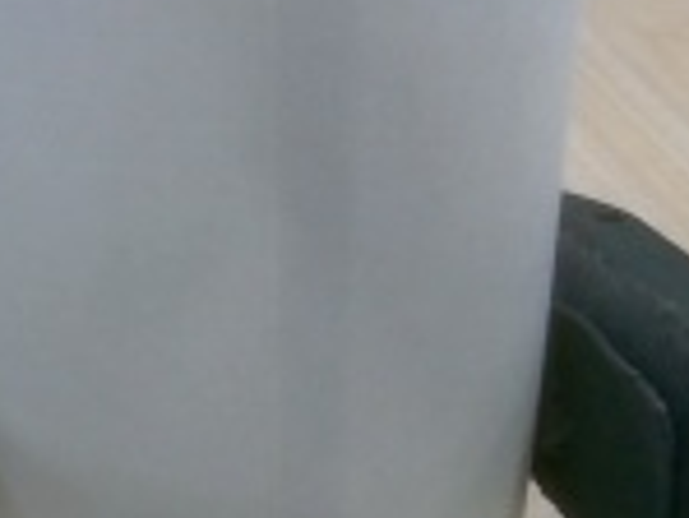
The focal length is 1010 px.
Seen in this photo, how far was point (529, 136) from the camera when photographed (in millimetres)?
65

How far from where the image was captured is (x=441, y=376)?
6.6cm

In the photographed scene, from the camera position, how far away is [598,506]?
0.257 feet

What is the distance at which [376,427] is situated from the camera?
0.210ft

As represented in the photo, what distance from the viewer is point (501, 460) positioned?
0.075m

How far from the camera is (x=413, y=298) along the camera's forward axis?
0.062 meters

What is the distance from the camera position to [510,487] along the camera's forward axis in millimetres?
78

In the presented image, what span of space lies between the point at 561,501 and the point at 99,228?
0.149ft

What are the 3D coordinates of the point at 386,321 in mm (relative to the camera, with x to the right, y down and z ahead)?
(2, 4, 61)

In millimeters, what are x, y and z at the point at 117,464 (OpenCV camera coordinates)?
(-14, 13, 62)

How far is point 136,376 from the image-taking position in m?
0.059

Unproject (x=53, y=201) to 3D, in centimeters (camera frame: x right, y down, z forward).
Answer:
(-1.6, -0.3, 5.3)

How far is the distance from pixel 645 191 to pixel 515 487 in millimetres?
129

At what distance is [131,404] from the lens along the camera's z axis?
0.059 meters
